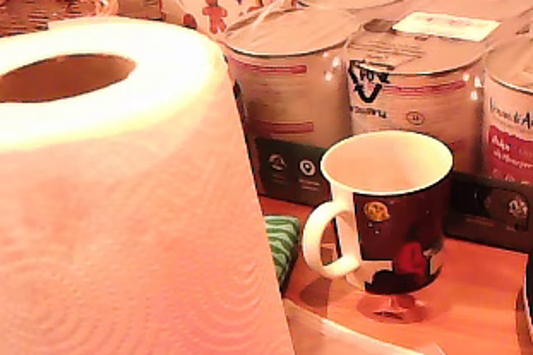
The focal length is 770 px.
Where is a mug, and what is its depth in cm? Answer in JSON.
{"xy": [386, 208], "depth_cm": 46.1}
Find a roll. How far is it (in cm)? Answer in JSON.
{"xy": [74, 168], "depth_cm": 22.5}
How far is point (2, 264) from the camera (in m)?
0.238
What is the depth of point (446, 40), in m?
0.548
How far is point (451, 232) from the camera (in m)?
0.558
